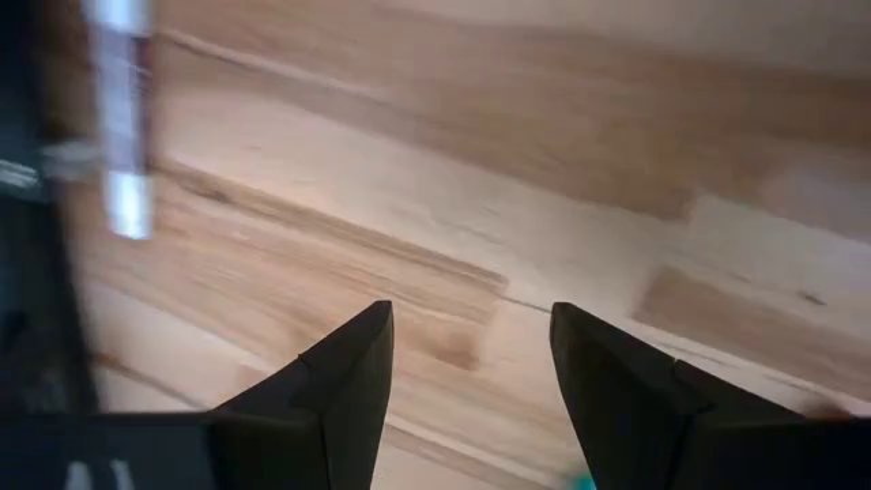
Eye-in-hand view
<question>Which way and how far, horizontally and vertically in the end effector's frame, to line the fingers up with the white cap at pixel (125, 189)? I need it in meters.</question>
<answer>Shift 0.127 m to the left and 0.021 m up.</answer>
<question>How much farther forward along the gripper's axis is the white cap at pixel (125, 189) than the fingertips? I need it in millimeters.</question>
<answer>Estimated 63 mm.</answer>
